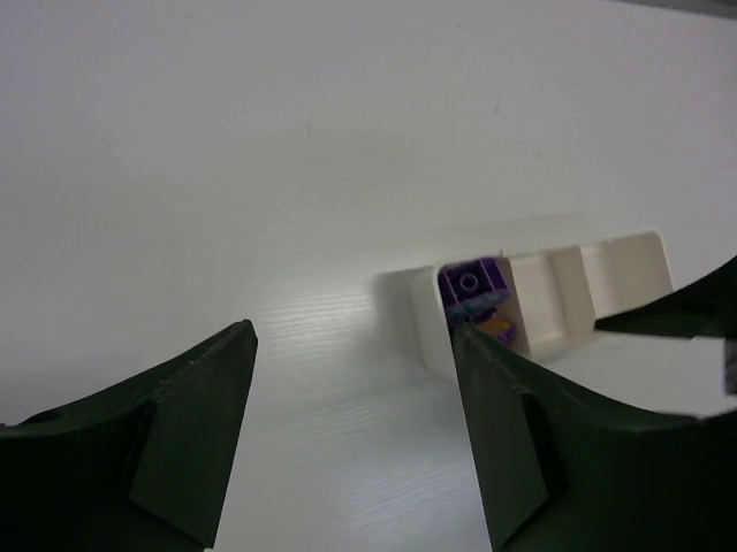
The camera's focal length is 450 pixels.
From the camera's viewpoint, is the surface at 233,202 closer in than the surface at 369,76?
yes
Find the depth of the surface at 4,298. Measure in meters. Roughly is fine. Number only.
0.28
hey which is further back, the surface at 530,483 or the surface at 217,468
surface at 217,468
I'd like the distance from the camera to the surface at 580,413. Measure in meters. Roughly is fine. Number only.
0.07
